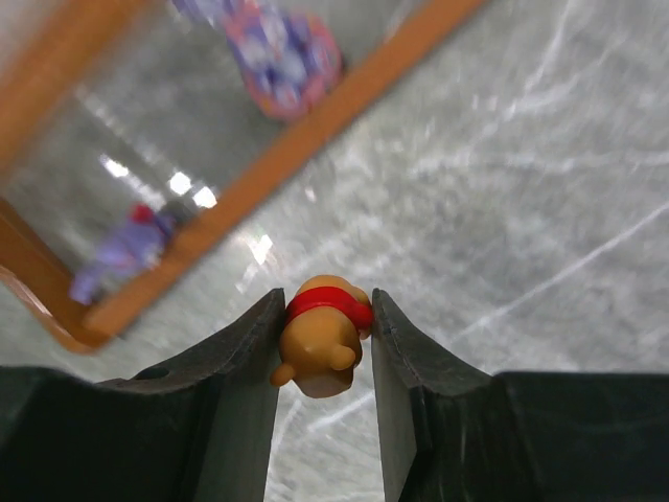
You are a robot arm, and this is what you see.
Query: How long does the small orange bear toy measure from end to end in cm? A rough figure will do. Format: JSON
Result: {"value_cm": 4}
Query: What's the camera depth reading for the small orange bear toy in cm? A rough figure will do. Format: JSON
Result: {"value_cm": 12}
Query: Would a 1 centimeter slot accommodate the small orange bear toy widthwise? Format: JSON
Result: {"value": false}
